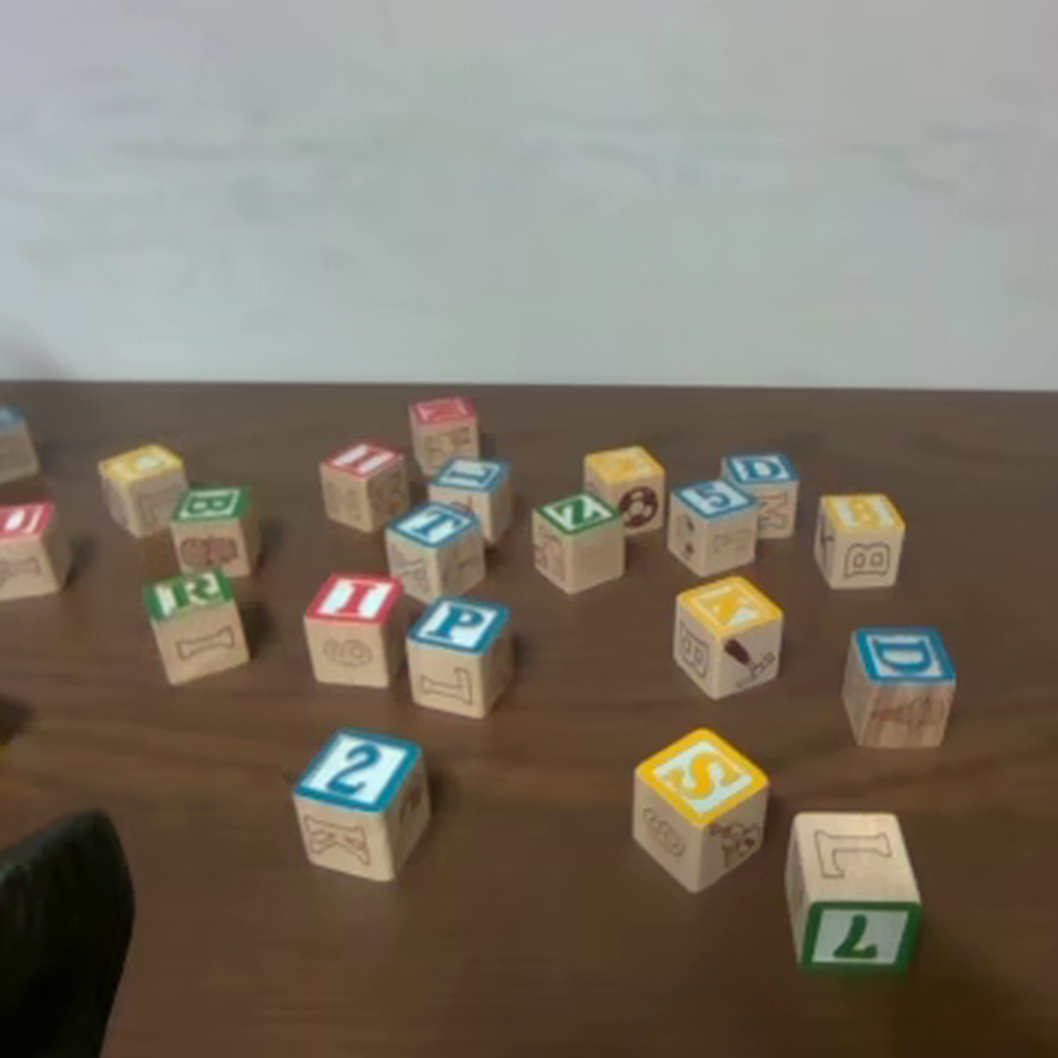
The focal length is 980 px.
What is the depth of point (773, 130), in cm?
53.3
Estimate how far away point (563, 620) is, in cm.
40.4
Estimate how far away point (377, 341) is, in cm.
60.3
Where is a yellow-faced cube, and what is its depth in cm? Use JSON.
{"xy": [728, 620], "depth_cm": 35.1}
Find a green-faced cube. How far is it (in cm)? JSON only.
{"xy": [849, 870], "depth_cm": 25.8}
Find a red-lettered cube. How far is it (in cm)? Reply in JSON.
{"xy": [356, 617], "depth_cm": 35.2}
